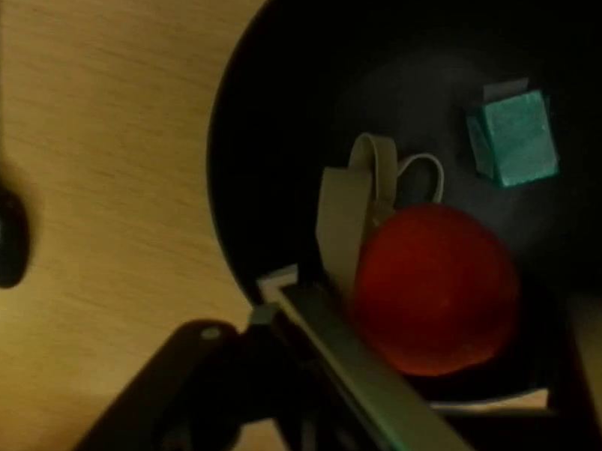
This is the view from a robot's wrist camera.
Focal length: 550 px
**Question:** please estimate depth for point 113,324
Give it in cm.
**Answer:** The depth is 28.3 cm.

